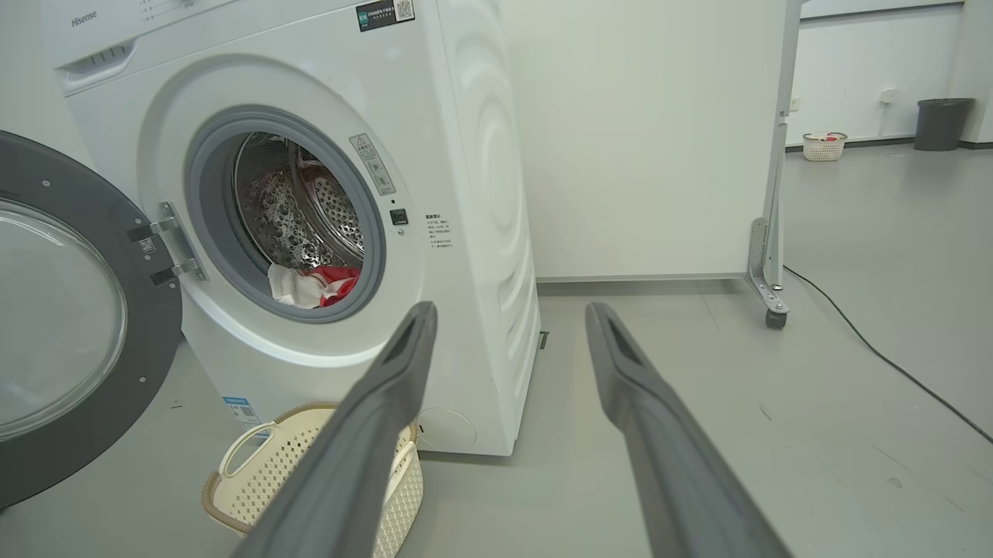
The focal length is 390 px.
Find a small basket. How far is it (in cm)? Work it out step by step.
Location: (822, 142)
Edge pixels: (804, 146), (843, 146)
Apparent size = 843 - 804 = 39 px
Physical size: about 25.3 cm
Depth = focal length * physical size / apparent size = 390 * 25.3 / 39 = 253.0 cm
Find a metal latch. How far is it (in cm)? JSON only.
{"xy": [167, 223], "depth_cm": 59.0}
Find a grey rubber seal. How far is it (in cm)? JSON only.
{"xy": [233, 254], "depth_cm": 63.8}
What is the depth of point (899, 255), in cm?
119.6
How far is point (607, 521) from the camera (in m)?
0.584
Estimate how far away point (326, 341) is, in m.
0.658
